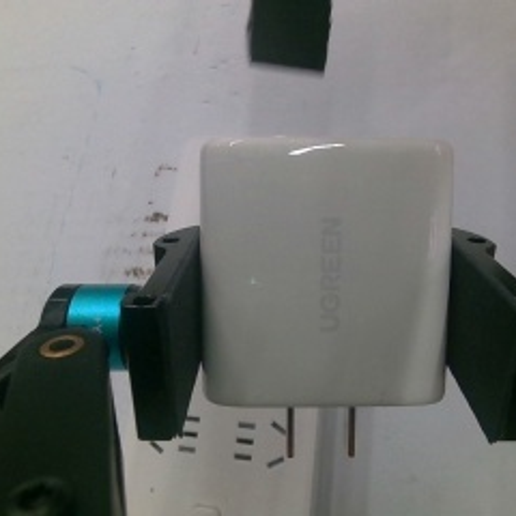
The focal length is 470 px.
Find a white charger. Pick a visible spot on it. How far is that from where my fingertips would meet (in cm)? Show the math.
Where the fingertips would meet: at (317, 289), depth: about 11.4 cm
White charger: at (325, 209), depth: about 9.2 cm
Forward = object depth - fingertip depth = 9.2 - 11.4 = -2.2 cm
Right of the fingertips: about 0.0 cm
Down from the fingertips: about -1.7 cm
Total distance = sqrt(forward^2 + right^2 + down^2) = sqrt((-2.2)^2 + 0.0^2 + (-1.7)^2) = 2.8 cm
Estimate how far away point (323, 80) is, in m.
0.293
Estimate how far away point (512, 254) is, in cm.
23.7
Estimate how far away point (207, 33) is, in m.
0.324
